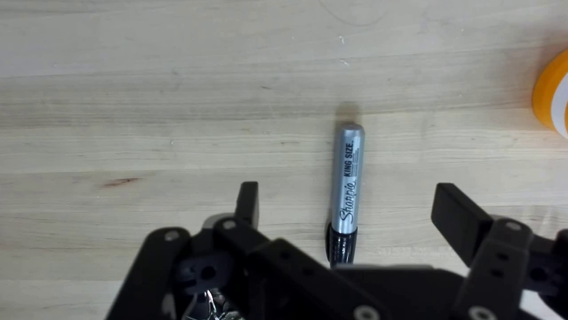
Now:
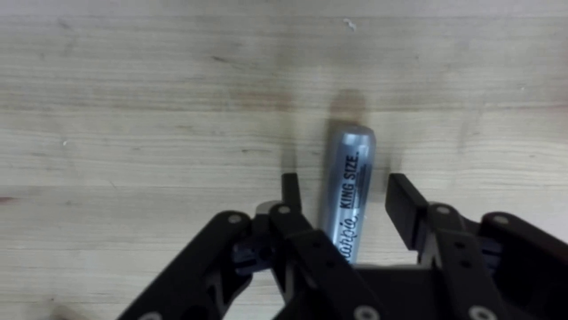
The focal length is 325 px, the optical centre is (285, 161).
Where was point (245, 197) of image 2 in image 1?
[283, 172]
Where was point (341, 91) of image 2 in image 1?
[342, 103]
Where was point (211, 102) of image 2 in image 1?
[260, 114]
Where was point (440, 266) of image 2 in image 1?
on the gripper
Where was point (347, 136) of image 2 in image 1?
[345, 131]
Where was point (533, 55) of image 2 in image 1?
[464, 74]
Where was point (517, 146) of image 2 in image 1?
[461, 132]
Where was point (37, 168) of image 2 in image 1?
[155, 158]
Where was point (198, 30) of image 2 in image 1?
[253, 71]
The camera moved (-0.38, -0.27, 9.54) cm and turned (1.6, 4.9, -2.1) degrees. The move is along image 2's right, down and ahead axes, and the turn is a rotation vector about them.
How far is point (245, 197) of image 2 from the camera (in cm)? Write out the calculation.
In image 1: (283, 172)
Lens distortion: small
Without the rotation = (283, 172) rotated by (-1.6, -4.9, 2.1) degrees = (255, 181)
Shift in y = 181 - 197 = -16 px
Pixels from centre = 181 - 161 = 20 px
Depth = (focal length * move down - pixels from centre * move ahead) / shift = (325 * (-0.27) - 20 * 9.54) / (-16) = (-87.75 - 190.8) / (-16) = -278.55 / (-16) = 17.4 cm
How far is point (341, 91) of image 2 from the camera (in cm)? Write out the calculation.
In image 1: (342, 103)
Lens distortion: small
Without the rotation = (342, 103) rotated by (-1.6, -4.9, 2.1) degrees = (315, 115)
Shift in x = 315 - 341 = -26 px
Pixels from centre = 315 - 285 = 30 px
Depth = (focal length * move right - pixels from centre * move ahead) / shift = (325 * (-0.38) - 30 * 9.54) / (-26) = (-123.5 - 286.2) / (-26) = -409.7 / (-26) = 15.8 cm
